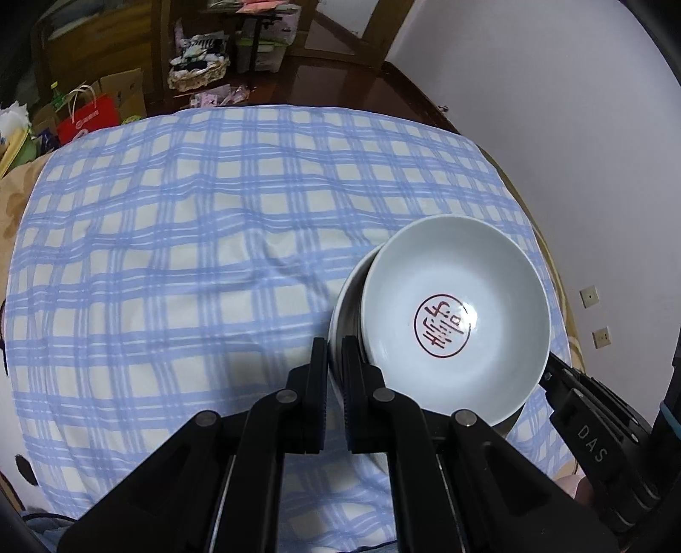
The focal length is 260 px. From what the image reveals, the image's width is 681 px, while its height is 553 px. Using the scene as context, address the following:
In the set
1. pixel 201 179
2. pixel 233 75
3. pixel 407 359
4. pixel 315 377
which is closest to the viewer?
pixel 315 377

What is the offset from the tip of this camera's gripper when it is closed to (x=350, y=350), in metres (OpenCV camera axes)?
(0.006, -0.005, -0.026)

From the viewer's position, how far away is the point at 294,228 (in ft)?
0.830

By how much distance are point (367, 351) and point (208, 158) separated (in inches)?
11.22

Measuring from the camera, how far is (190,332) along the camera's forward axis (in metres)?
0.192

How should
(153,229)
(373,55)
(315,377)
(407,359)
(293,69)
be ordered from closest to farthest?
(315,377) → (407,359) → (153,229) → (293,69) → (373,55)

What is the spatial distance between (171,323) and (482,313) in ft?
0.785

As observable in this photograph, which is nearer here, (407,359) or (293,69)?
(407,359)

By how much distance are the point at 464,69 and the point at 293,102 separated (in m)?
1.030

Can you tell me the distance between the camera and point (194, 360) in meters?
0.185

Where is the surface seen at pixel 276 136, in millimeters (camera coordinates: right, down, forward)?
(-82, -188, 310)

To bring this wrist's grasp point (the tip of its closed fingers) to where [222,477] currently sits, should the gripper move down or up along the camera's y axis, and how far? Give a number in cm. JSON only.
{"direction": "down", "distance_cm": 2.1}

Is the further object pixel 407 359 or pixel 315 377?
pixel 407 359

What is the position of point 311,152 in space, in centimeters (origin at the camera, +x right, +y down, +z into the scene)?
(-3.4, -16.5, 31.9)

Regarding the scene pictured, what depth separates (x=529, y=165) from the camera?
0.934 meters

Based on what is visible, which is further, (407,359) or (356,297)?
(407,359)

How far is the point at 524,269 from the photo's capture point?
0.423 feet

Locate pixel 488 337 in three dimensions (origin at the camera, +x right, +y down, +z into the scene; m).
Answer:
(0.099, 0.039, 0.147)

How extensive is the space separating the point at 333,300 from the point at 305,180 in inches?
5.76

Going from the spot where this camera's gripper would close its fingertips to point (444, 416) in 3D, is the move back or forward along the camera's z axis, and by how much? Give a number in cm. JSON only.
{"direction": "back", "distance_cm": 6.1}

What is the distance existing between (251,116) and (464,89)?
147.1 centimetres

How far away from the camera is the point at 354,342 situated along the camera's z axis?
11.0 centimetres

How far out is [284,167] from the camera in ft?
0.950

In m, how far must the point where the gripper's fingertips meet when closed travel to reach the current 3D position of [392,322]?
0.037

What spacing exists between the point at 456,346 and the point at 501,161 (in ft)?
4.516

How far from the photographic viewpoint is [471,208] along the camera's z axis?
0.361m

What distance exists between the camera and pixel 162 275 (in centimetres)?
20.2
